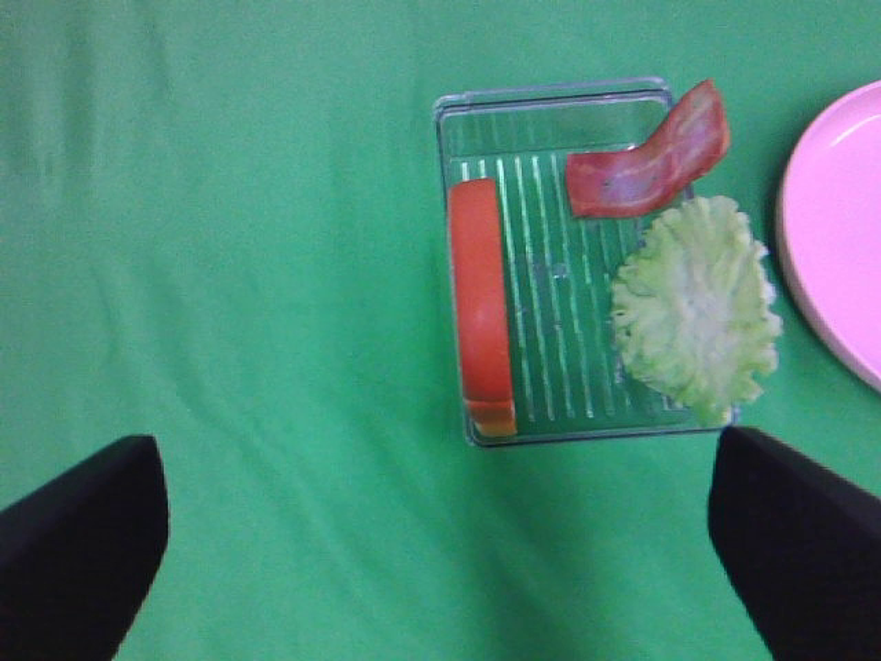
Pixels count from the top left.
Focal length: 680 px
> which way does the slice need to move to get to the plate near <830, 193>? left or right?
right
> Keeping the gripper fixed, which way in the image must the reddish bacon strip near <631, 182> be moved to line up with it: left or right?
left
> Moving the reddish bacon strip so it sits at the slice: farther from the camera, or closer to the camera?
closer
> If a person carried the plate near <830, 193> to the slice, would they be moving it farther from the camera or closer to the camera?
closer
